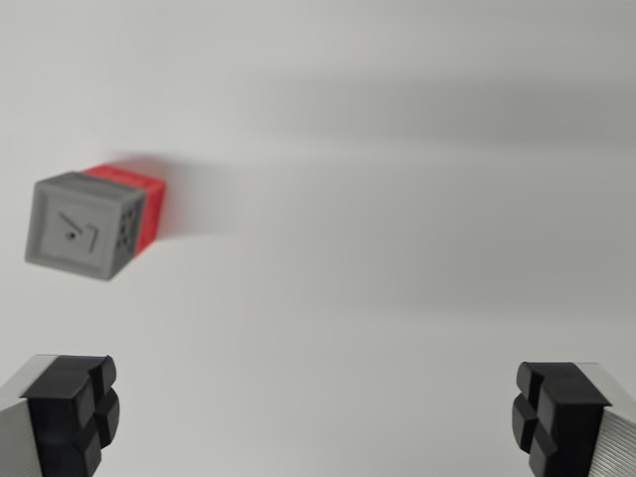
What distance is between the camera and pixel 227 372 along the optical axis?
1.536ft

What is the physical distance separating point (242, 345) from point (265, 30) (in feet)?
0.889

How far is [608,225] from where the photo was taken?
44.6 cm

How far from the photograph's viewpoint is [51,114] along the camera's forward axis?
40.8 cm

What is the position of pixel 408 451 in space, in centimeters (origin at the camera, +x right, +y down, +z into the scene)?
(8.2, 20.7, 49.6)

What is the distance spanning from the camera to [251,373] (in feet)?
1.540

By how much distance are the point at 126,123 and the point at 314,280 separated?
204mm

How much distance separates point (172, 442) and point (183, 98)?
318mm

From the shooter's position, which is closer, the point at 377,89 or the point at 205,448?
the point at 377,89

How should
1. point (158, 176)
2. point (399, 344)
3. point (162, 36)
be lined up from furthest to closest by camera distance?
point (399, 344)
point (158, 176)
point (162, 36)

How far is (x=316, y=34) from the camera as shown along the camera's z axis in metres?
0.399

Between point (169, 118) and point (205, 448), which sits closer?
point (169, 118)

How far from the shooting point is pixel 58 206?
32.1 centimetres

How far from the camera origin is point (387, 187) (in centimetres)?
43.1

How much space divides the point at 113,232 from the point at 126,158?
114mm

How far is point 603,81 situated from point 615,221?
12.0 centimetres

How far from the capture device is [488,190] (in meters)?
0.434

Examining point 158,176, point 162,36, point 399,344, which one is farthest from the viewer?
point 399,344

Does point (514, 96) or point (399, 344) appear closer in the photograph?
point (514, 96)

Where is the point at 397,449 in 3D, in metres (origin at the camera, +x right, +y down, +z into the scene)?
(0.070, 0.205, 0.495)

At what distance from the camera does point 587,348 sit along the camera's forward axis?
47.5cm

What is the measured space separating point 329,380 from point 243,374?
8.0cm

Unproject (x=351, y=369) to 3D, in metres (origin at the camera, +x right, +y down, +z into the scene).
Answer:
(0.024, 0.121, 0.472)
